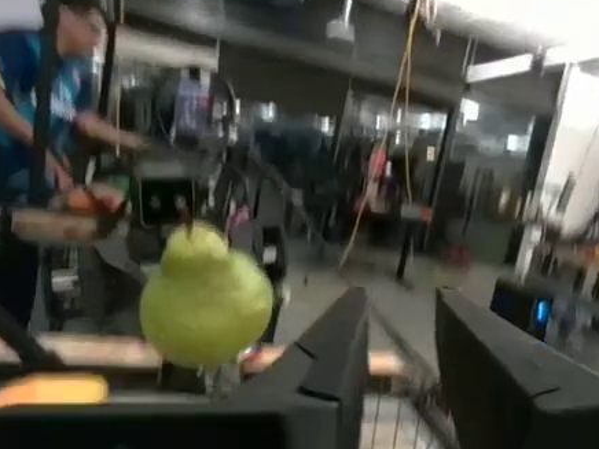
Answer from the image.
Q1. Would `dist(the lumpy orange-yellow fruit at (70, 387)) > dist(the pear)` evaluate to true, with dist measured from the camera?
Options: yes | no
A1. yes

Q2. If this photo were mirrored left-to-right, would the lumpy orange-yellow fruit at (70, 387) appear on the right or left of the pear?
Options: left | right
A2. right

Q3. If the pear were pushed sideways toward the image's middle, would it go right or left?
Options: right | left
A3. right

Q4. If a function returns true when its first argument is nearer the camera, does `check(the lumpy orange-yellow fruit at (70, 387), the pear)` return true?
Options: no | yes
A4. no

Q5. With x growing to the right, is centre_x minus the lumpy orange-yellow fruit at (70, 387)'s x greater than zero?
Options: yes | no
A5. yes

